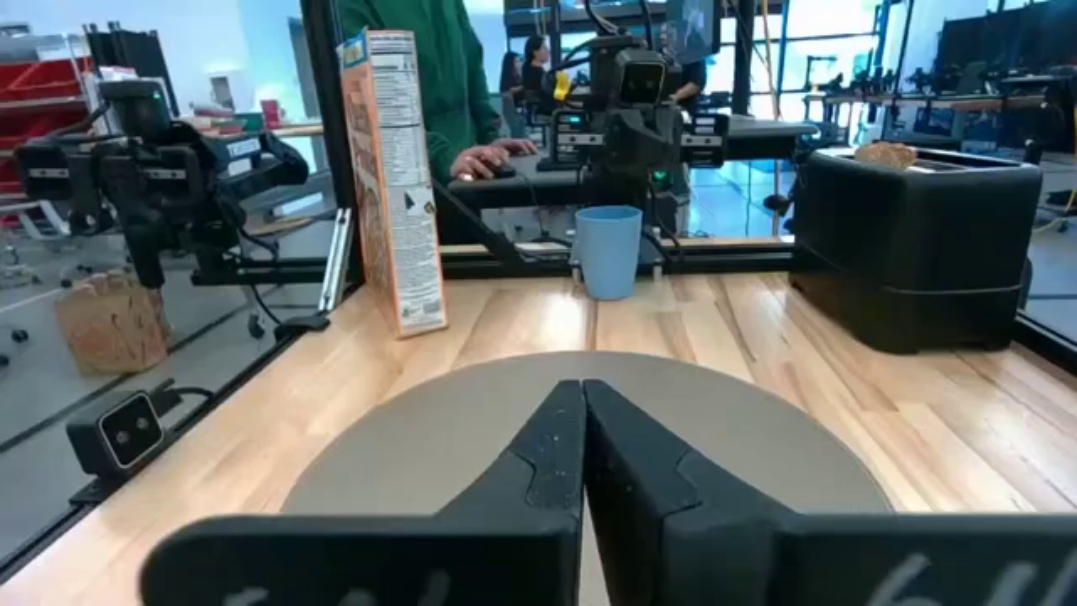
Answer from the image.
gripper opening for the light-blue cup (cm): 8.1
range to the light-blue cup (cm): 65.6
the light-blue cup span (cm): 12.5
